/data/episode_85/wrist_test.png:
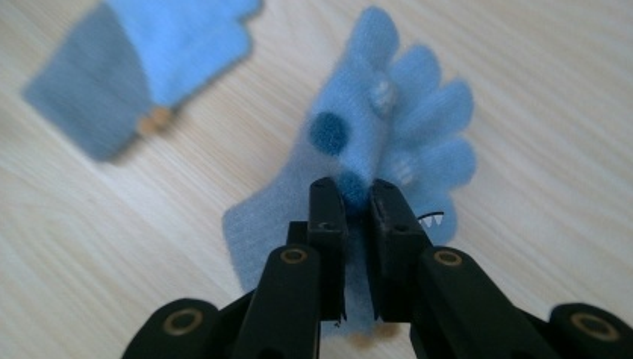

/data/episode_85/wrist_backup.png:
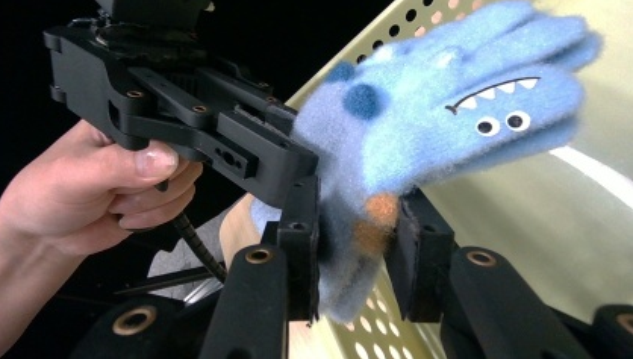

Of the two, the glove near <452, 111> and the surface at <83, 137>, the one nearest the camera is the glove near <452, 111>.
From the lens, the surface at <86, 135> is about 17cm away.
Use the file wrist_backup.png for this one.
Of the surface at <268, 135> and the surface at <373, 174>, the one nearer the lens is the surface at <373, 174>.
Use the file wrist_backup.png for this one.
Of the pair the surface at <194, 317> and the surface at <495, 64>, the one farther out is the surface at <495, 64>.
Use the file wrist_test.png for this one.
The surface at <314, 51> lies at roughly 18cm from the camera.
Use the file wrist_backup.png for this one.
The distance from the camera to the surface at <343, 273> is 10cm.
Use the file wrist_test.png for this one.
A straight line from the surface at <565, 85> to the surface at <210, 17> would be 20cm long.
